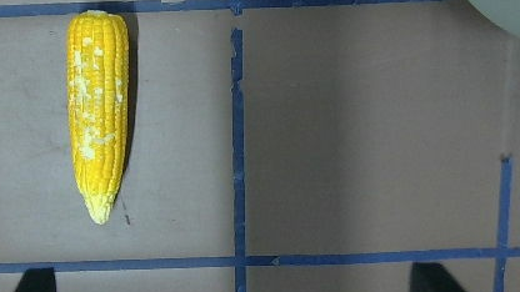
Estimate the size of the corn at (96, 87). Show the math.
Real size ≈ 17.9 cm
Opposite edges: (94, 220), (98, 11)
Size in the image = √((98 - 94)² + (220 - 11)²) = 209 px
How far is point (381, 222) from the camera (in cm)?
52.8
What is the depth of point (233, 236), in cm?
53.1
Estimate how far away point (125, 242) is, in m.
0.53
